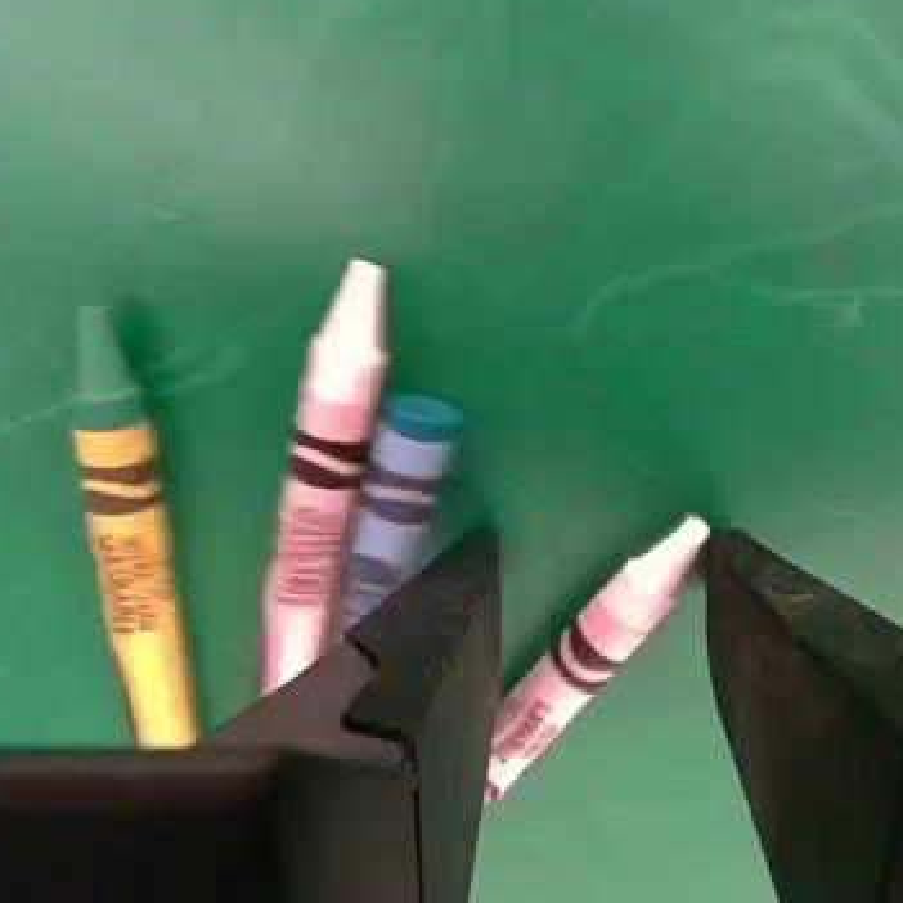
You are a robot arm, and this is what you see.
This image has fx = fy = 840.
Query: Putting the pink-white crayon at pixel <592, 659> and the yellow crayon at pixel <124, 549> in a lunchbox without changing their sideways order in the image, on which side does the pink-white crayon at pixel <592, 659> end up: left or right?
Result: right
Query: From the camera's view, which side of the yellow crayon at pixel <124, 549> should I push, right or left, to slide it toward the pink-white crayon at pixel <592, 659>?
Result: left
